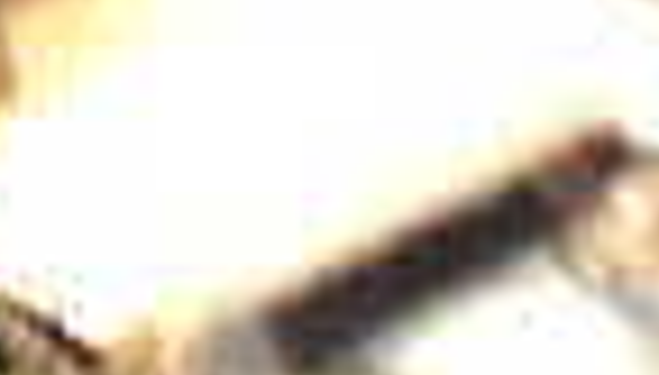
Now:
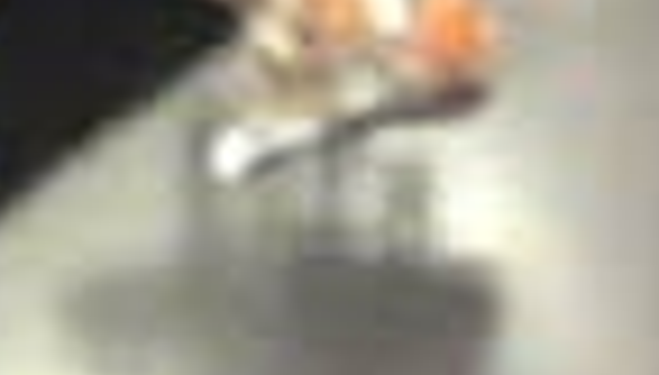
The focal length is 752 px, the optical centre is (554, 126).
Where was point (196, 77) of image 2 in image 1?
[511, 281]
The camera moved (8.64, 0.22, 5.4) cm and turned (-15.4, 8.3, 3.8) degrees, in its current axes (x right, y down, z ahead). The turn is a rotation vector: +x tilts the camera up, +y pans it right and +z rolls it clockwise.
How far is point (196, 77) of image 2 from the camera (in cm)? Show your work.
Same point in image 1: (511, 281)
Lens distortion: too large to triangulate
Depth ~ 30.9 cm
